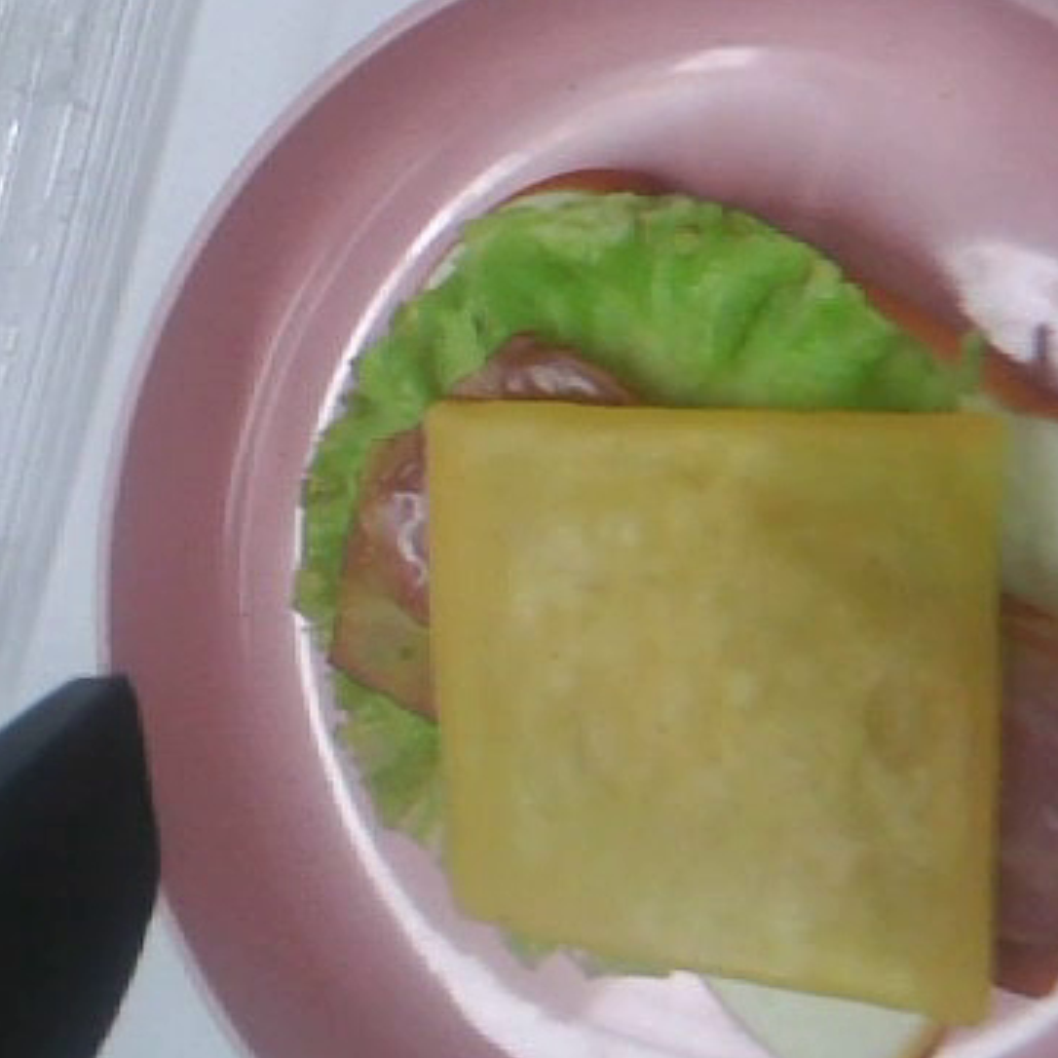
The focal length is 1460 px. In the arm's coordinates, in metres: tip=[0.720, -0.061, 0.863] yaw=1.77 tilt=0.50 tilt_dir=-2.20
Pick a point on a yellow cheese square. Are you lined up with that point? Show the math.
Yellow cheese square: at (717, 621)
Spot straight below the gripper: (829, 609)
Offset right in the picture ≈ -0.016 m
Offset up in the picture ≈ -0.003 m
Picture right, in the arm's axes = (cos(yaw), sin(yaw)) = (cos(1.77), sin(1.77)) = (-0.198, 0.980)
Picture up, in the arm's axes = (-sin(yaw), cos(yaw)) = (-0.980, -0.198)
Move = offset right * picture right + offset up * picture up = -0.016 * (-0.198, 0.980) + (-0.003) * (-0.980, -0.198) = (0.006, -0.015) m
Target = tip + move = (0.720, -0.061) + (0.006, -0.015) = (0.726, -0.076) m
Distance to move = sqrt(0.006^2 + (-0.015)^2) = 0.016 m
Lined up (within 0.02 m)? 0.016 < 0.02, so yes
